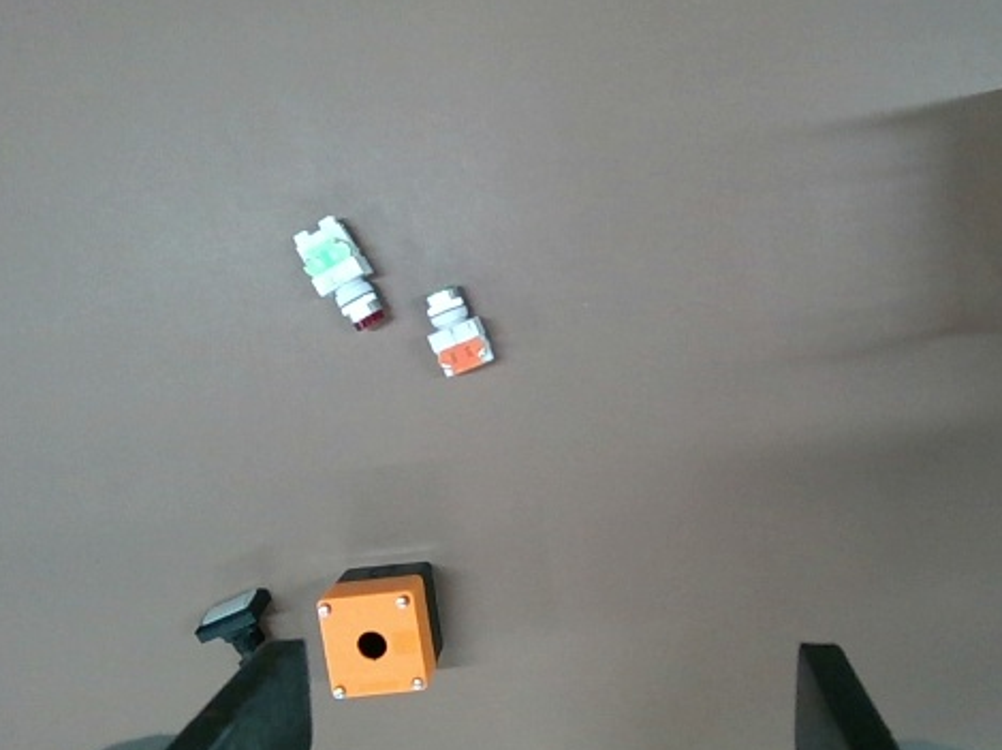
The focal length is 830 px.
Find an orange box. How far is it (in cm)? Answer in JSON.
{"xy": [377, 618], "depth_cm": 60.0}
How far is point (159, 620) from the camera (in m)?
0.665
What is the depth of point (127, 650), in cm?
66.9
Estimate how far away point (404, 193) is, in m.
0.620
